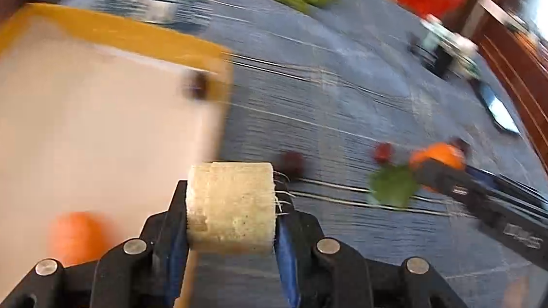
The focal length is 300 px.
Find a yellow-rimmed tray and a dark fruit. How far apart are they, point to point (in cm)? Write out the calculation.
Yellow-rimmed tray: at (72, 111), depth ≈ 23.2 cm
Dark fruit: at (291, 164), depth ≈ 22.9 cm
Offset across the image ≈ 18.8 cm
Depth offset = 23.2 - 22.9 = 0.3 cm
Distance = √(offset across the image² + depth offset²) = √(18.8² + 0.3²) = 18.8 cm
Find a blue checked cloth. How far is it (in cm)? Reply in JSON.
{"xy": [331, 83], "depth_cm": 34.6}
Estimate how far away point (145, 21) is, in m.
0.36
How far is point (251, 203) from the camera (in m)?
0.10
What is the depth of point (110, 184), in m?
0.20
